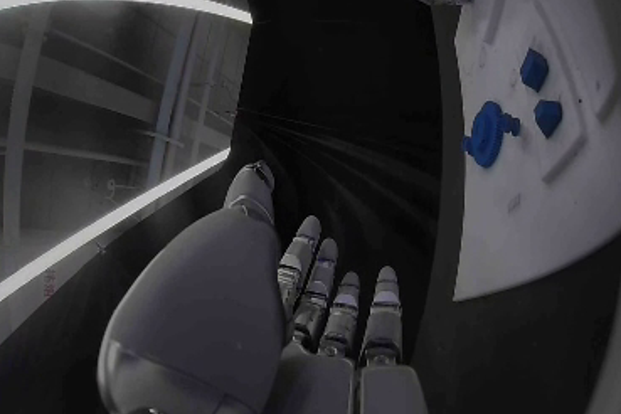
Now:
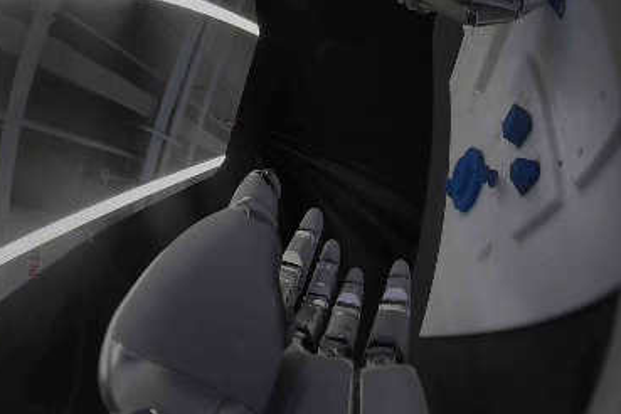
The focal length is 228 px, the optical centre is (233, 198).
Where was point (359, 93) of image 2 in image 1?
[359, 66]
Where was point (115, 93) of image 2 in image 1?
[113, 102]
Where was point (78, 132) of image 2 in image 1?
[80, 146]
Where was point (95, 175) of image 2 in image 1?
[101, 187]
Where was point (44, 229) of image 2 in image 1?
[56, 248]
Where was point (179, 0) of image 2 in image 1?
[168, 0]
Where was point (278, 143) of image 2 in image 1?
[282, 128]
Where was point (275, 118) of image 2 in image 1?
[277, 103]
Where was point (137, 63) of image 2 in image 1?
[132, 69]
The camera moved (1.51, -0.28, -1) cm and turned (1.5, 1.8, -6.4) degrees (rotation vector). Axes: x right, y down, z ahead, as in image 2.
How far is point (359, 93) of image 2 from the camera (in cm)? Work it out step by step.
In image 1: (359, 66)
Lens distortion: too large to triangulate
Depth: about 108.0 cm
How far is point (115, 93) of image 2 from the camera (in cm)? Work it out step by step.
In image 1: (113, 102)
Lens distortion: too large to triangulate
Depth: about 200.4 cm
